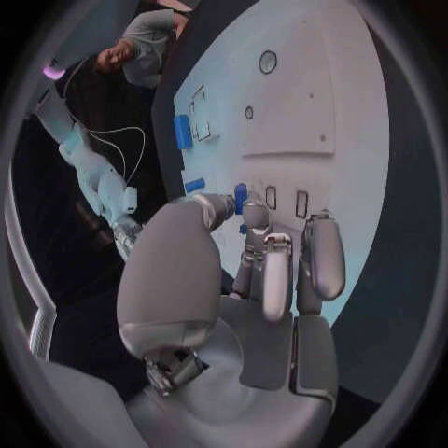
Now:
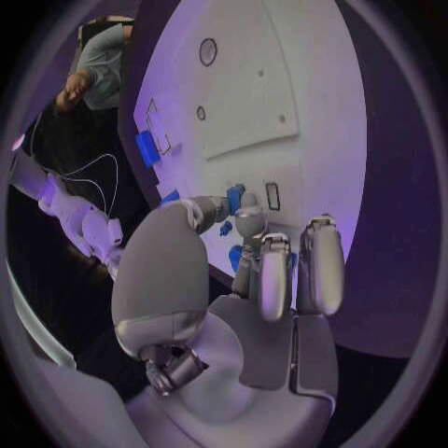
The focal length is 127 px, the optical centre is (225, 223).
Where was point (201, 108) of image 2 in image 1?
[249, 108]
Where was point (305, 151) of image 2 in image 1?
[336, 171]
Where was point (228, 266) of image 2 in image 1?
[236, 268]
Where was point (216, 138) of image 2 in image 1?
[258, 139]
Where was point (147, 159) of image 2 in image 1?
[181, 141]
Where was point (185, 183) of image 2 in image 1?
[214, 174]
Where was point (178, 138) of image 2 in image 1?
[219, 129]
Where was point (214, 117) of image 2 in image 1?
[260, 119]
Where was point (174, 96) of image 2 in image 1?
[223, 90]
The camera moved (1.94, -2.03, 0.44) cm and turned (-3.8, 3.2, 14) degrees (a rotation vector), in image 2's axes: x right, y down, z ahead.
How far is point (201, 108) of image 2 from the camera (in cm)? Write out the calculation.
In image 1: (249, 108)
Lens distortion: too large to triangulate
Depth by eye ≈ 11.0 cm
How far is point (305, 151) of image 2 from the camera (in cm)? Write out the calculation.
In image 1: (336, 171)
Lens distortion: too large to triangulate
Depth by eye ≈ 8.0 cm
